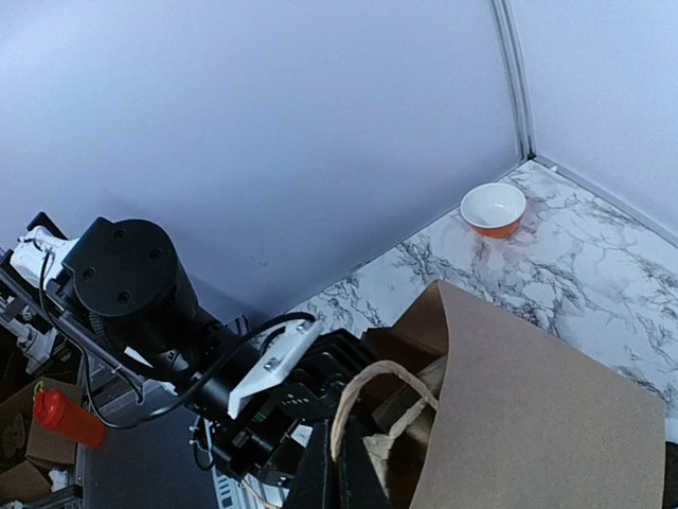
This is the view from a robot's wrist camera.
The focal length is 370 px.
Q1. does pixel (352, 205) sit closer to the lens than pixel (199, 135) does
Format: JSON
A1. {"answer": false}

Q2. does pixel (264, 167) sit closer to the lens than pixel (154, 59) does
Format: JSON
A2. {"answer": false}

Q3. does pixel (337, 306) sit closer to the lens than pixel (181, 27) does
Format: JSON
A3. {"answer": false}

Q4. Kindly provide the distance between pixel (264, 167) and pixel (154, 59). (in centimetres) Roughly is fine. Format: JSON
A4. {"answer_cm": 25}

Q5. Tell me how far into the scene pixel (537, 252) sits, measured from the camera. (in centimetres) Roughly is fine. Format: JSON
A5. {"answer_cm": 54}

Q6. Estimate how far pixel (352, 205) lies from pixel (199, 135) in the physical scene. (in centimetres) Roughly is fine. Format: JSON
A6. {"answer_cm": 31}

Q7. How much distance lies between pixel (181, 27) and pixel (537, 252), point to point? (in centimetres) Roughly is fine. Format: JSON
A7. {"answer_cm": 66}

